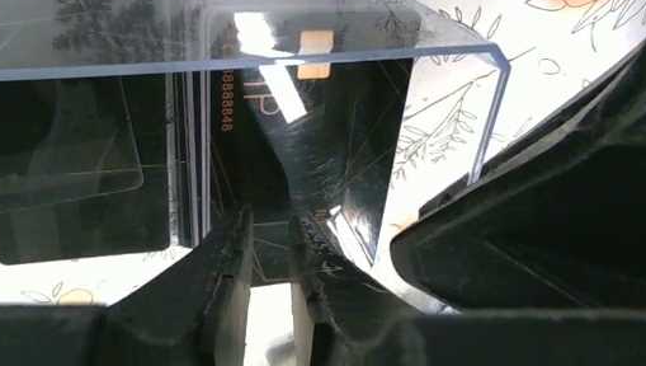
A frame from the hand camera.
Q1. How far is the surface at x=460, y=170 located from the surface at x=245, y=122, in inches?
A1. The straight-line distance between the surface at x=460, y=170 and the surface at x=245, y=122 is 4.1 inches.

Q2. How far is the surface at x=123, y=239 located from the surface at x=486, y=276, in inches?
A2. The straight-line distance between the surface at x=123, y=239 and the surface at x=486, y=276 is 4.5 inches.

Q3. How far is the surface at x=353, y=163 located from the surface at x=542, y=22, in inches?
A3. The straight-line distance between the surface at x=353, y=163 and the surface at x=542, y=22 is 3.4 inches.

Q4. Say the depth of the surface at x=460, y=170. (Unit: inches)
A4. Seen from the camera, the surface at x=460, y=170 lies at a depth of 8.4 inches.

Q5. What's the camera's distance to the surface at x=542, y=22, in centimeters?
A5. The surface at x=542, y=22 has a depth from the camera of 18.7 centimeters.

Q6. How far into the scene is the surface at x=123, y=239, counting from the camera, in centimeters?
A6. The camera is separated from the surface at x=123, y=239 by 17.6 centimeters.

